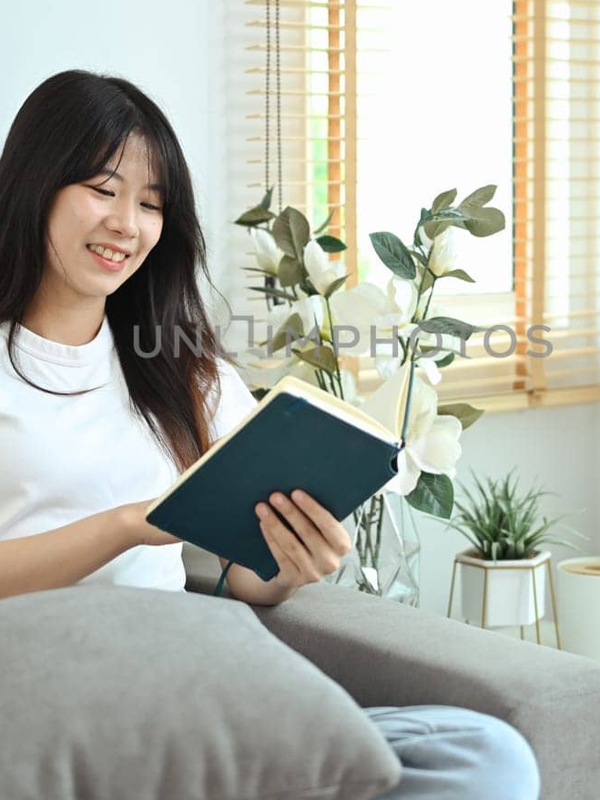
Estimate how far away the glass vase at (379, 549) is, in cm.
205.9
